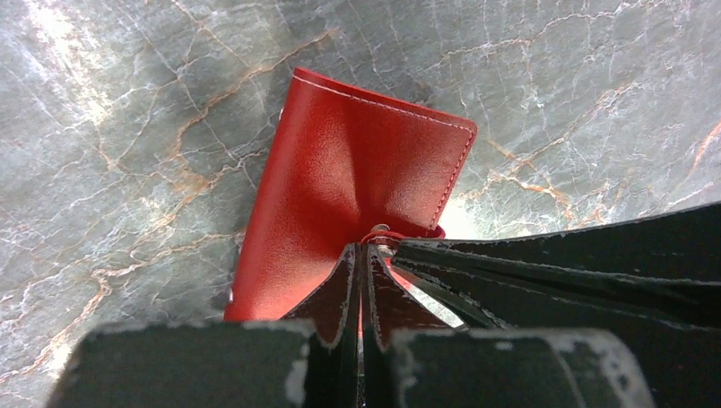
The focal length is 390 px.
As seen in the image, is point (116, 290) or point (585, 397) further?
point (116, 290)

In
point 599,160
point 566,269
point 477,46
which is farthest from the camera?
point 599,160

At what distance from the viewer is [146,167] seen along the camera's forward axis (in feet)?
0.407

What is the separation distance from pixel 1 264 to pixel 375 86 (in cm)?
13.4

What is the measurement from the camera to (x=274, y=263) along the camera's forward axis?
0.483 ft

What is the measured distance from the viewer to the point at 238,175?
13.7 cm

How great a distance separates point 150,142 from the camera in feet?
0.397

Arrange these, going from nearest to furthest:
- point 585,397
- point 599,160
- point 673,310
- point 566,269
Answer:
point 585,397 < point 673,310 < point 566,269 < point 599,160

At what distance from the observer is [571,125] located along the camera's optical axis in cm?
18.6

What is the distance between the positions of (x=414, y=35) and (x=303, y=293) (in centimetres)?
10.6

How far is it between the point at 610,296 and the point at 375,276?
0.057 meters

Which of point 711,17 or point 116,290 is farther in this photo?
point 711,17

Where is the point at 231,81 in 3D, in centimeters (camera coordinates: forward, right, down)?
(12.1, -4.0, -3.8)

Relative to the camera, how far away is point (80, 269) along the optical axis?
0.132 meters

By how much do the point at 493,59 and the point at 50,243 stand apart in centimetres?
16.9

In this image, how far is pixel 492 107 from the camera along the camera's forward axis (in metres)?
0.163

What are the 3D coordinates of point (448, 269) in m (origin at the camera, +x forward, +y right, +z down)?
(0.117, 0.027, 0.020)

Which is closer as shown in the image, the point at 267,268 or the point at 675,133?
the point at 267,268

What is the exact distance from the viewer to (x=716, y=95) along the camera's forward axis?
21.8 centimetres

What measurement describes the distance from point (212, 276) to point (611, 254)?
13.3 cm

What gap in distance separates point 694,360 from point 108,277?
0.161 metres

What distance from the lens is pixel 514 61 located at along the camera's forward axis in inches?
6.17

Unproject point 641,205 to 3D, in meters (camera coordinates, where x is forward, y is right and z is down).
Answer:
(0.245, 0.181, 0.001)
